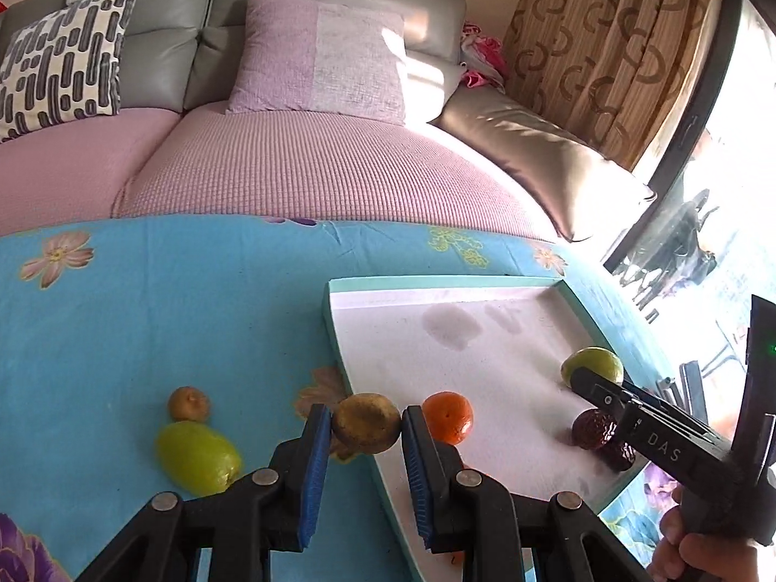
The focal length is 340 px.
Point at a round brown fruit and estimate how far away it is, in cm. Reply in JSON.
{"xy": [367, 422], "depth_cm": 11.3}
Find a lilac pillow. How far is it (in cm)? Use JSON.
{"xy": [318, 57], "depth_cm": 52.2}
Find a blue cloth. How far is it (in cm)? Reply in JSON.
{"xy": [151, 279], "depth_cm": 23.6}
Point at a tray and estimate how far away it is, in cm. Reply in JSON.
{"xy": [488, 338], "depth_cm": 29.1}
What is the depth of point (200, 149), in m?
0.401
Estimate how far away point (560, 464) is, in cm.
22.1
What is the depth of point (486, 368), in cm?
26.7
